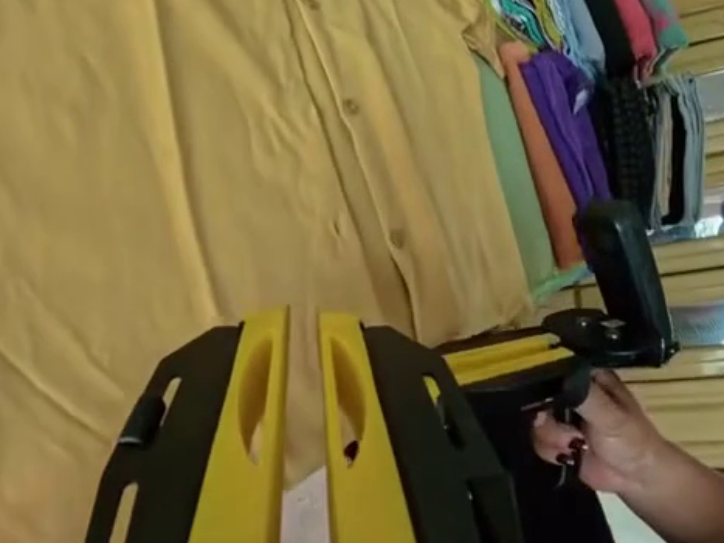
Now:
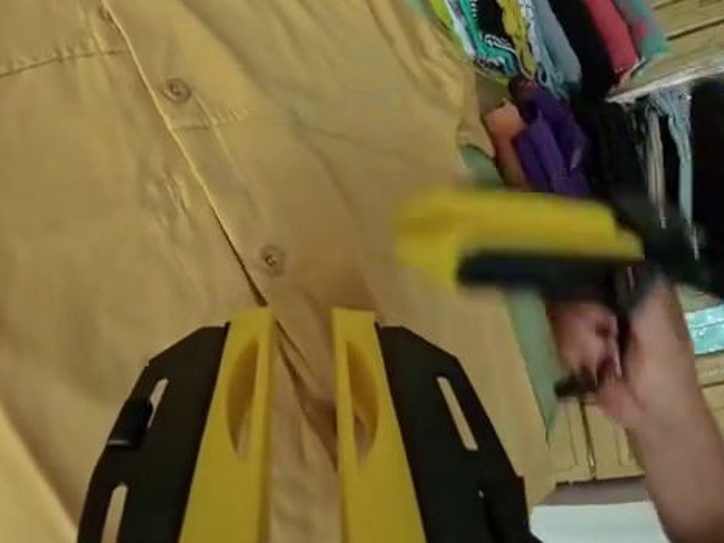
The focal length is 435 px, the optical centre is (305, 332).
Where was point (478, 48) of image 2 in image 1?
[504, 6]
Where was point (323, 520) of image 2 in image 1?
[325, 132]
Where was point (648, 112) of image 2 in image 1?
[661, 91]
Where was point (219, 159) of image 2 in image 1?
out of view
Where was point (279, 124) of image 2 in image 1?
out of view
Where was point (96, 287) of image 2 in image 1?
out of view
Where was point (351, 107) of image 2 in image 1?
out of view
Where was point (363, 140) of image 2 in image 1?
out of view
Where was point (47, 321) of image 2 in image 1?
out of view
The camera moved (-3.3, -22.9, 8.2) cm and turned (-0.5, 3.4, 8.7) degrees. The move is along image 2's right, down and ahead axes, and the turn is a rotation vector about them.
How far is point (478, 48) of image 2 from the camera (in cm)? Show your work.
Same point in image 1: (504, 6)
Lens distortion: too large to triangulate
Depth by eye: about 57.8 cm
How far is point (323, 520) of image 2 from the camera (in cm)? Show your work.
Same point in image 1: (325, 132)
Lens distortion: too large to triangulate
Depth by eye: about 19.8 cm
